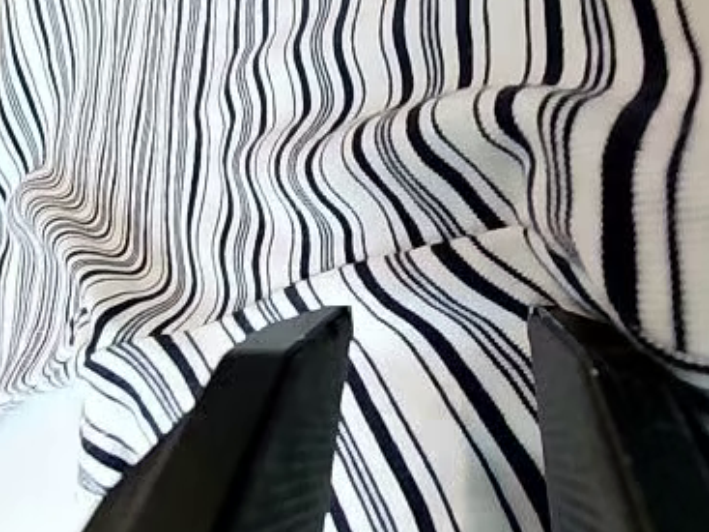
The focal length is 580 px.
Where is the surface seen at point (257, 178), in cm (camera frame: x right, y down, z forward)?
(-2.7, -2.5, 17.9)

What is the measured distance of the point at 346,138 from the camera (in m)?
0.149

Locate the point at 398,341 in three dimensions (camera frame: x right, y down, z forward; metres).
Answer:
(0.009, 0.015, 0.119)

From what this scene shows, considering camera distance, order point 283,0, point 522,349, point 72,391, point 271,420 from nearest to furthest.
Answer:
point 271,420, point 522,349, point 283,0, point 72,391

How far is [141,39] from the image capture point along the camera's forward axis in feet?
0.961

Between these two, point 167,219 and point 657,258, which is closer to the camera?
point 657,258

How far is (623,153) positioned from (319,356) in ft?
0.162

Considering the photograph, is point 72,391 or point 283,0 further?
point 72,391

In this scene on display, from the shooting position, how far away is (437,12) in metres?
0.142

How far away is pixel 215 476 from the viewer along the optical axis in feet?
0.206

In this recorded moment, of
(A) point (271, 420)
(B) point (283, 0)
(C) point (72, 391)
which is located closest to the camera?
(A) point (271, 420)

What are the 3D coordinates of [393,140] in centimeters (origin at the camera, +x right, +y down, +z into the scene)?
(0.9, -2.9, 13.5)

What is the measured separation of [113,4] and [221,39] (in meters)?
0.139

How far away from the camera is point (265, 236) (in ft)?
0.553

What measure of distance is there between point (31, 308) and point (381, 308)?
0.247 m

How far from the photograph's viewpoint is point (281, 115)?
0.594 ft

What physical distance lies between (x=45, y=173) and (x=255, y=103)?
0.683ft

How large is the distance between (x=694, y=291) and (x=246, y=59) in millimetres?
174

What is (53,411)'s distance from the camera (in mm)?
275

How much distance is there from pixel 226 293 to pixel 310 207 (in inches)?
1.59

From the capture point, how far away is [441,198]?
0.403 ft

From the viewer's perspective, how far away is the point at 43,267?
0.312m
